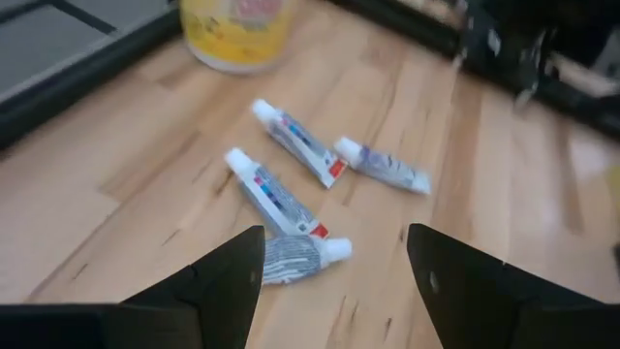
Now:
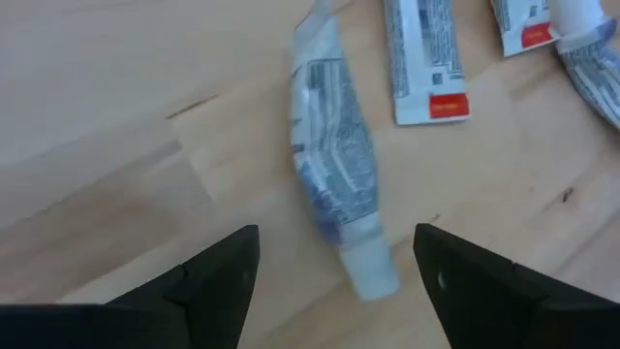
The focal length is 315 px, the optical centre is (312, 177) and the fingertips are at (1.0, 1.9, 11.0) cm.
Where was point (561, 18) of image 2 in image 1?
[342, 155]
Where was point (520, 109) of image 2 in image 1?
[352, 208]
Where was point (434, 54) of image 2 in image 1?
[294, 217]
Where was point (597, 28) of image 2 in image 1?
[359, 154]
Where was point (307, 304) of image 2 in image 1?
out of view
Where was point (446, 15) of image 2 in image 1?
[287, 195]
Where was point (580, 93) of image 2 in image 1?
[375, 178]
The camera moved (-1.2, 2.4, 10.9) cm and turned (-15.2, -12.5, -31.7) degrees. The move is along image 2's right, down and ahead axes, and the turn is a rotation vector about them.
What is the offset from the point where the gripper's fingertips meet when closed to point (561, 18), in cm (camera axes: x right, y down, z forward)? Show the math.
Same point in image 1: (342, 155)
Lens distortion: small
Without the rotation = (342, 155) rotated by (15.2, 12.5, 31.7) degrees = (446, 110)
Parallax in x = 446 - 561 = -115 px
Pixels from centre = 446 - 312 = 134 px
Depth = (focal length × move right - pixels from centre × move ahead) / parallax = (315 × (-1.2) - 134 × 10.9) / (-115) = (-378 - 1460.6) / (-115) = -1838.6 / (-115) = 16.0 cm
Right of the camera ≈ 12.8 cm
Down from the camera ≈ -8.2 cm
Offset = (right, down, depth) - fingertips = (12.8, -8.2, 16.0) - (1.0, 1.9, 11.0) = (11.8, -10.1, 5.0) cm
Between the fingers? no
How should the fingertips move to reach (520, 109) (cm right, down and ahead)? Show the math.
Same point in image 1: (352, 208)
Lens distortion: small
Without the rotation = (352, 208) rotated by (15.2, 12.5, 31.7) degrees = (421, 164)
Parallax in x = 421 - 520 = -99 px
Pixels from centre = 421 - 312 = 109 px
Depth = (focal length × move right - pixels from centre × move ahead) / parallax = (315 × (-1.2) - 109 × 10.9) / (-99) = (-378 - 1188.1) / (-99) = -1566.1 / (-99) = 15.8 cm
Right of the camera ≈ 10.6 cm
Down from the camera ≈ -3.5 cm
Offset = (right, down, depth) - fingertips = (10.6, -3.5, 15.8) - (1.0, 1.9, 11.0) = (9.6, -5.4, 4.8) cm
Between the fingers? no
